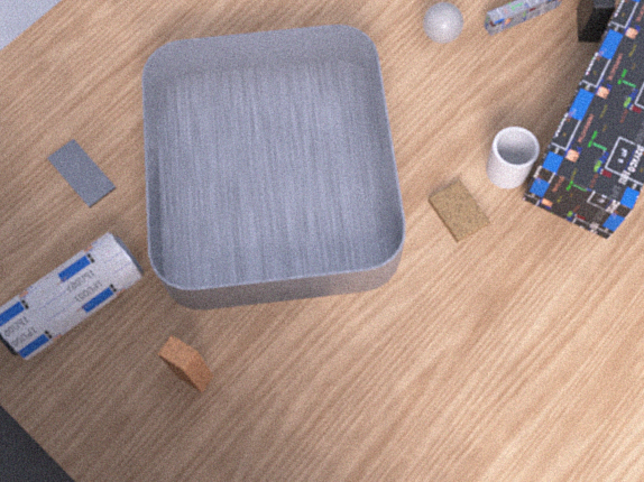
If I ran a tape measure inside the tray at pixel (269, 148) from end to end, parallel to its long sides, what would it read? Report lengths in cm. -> 26
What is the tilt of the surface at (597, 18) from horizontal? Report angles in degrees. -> 90
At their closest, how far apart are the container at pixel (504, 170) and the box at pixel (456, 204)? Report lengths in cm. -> 3
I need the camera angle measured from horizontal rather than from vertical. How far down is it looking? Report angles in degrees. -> 70
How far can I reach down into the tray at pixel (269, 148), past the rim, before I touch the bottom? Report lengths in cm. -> 6
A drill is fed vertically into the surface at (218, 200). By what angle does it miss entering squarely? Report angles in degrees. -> 0
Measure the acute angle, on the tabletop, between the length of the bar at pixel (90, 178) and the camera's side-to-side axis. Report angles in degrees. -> 48
